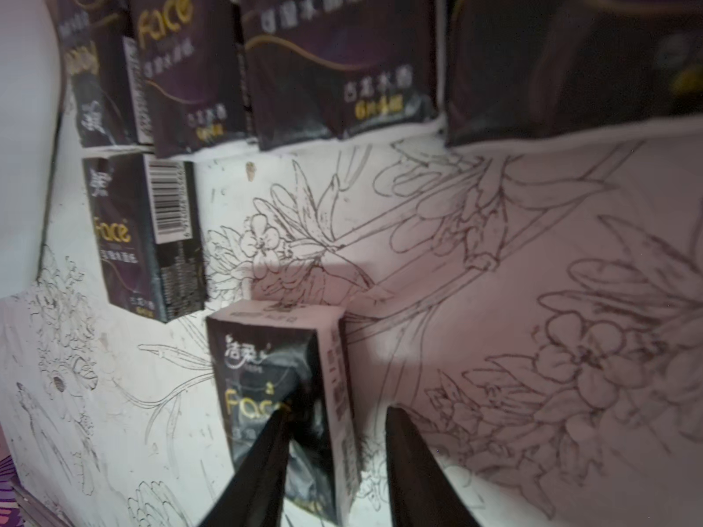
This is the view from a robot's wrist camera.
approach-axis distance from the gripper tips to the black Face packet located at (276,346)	0.2 inches.
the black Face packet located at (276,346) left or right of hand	Left.
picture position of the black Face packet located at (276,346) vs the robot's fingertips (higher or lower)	Higher.
